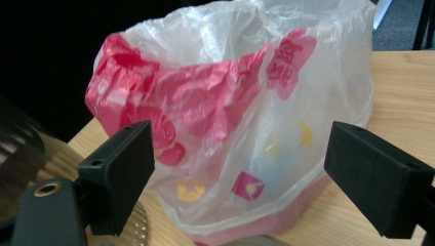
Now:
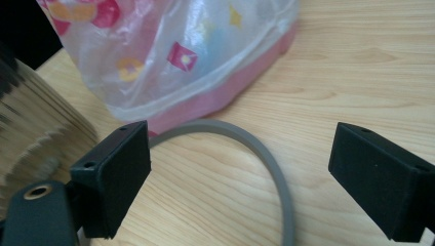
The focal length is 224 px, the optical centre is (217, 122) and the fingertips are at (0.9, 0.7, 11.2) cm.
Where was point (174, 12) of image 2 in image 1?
[241, 144]
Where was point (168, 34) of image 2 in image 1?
[234, 166]
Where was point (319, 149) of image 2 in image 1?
out of view
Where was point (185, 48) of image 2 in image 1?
[251, 176]
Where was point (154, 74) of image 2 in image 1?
[216, 204]
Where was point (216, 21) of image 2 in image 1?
[286, 143]
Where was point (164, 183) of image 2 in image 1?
out of view
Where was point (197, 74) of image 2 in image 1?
[262, 200]
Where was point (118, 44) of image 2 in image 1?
[180, 178]
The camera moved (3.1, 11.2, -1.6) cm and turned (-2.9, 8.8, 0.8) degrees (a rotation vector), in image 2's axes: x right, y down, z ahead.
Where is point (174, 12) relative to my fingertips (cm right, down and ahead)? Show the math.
Match in image 1: (241, 144)
Lens distortion: small
With the camera's turn undone = (241, 144) rotated by (2.9, -8.8, -0.8) degrees = (207, 132)
Disparity in y = 132 − 12 = 120 px
Pixels from centre = 132 − 122 = 10 px
Depth = (focal length × move down − pixels from centre × move ahead) / disparity = (224 × 11.2 − 10 × (-1.6)) / 120 = (2508.8 − (-16)) / 120 = 2524.8 / 120 = 21.0 cm
Right of the camera = (x − centre x) × depth / focal length = (174 − 217) × 21.0 / 224 = -4.0 cm
Down from the camera = (y − centre y) × depth / focal length = (12 − 122) × 21.0 / 224 = -10.3 cm
Offset = (right, down, depth) − fingertips = (-4.0, -10.3, 21.0) − (0.9, 0.7, 11.2) = (-4.9, -11.0, 9.8) cm
Between the fingers? no
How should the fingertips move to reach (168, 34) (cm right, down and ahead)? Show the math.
Match in image 1: (234, 166)
Lens distortion: small
With the camera's turn undone = (234, 166) rotated by (2.9, -8.8, -0.8) degrees = (200, 154)
Disparity in y = 154 − 34 = 120 px
Pixels from centre = 154 − 122 = 32 px
Depth = (focal length × move down − pixels from centre × move ahead) / disparity = (224 × 11.2 − 32 × (-1.6)) / 120 = (2508.8 − (-51.2)) / 120 = 2560 / 120 = 21.3 cm
Right of the camera = (x − centre x) × depth / focal length = (168 − 217) × 21.3 / 224 = -4.7 cm
Down from the camera = (y − centre y) × depth / focal length = (34 − 122) × 21.3 / 224 = -8.4 cm
Offset = (right, down, depth) − fingertips = (-4.7, -8.4, 21.3) − (0.9, 0.7, 11.2) = (-5.6, -9.1, 10.1) cm
Between the fingers? no
